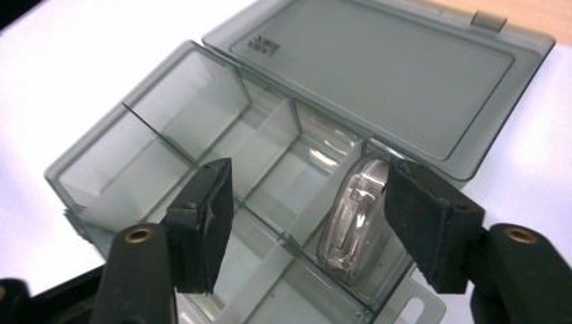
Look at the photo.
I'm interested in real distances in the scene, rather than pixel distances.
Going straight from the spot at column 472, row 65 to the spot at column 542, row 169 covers 7.6 centimetres.
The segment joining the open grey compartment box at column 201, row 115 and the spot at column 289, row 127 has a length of 5.9 centimetres.
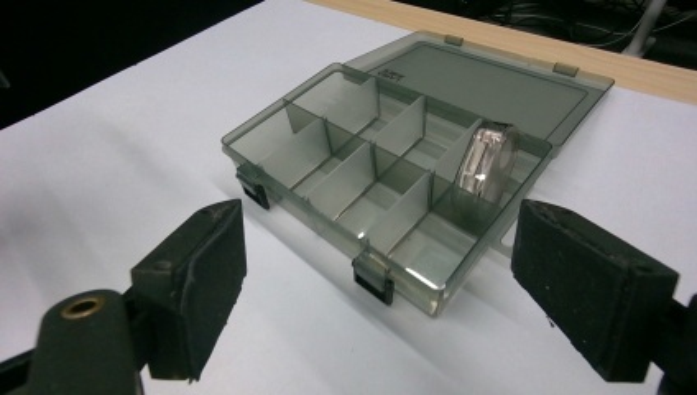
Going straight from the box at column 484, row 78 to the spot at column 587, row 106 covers 8.9 centimetres.
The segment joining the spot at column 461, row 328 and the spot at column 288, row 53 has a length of 35.9 centimetres.
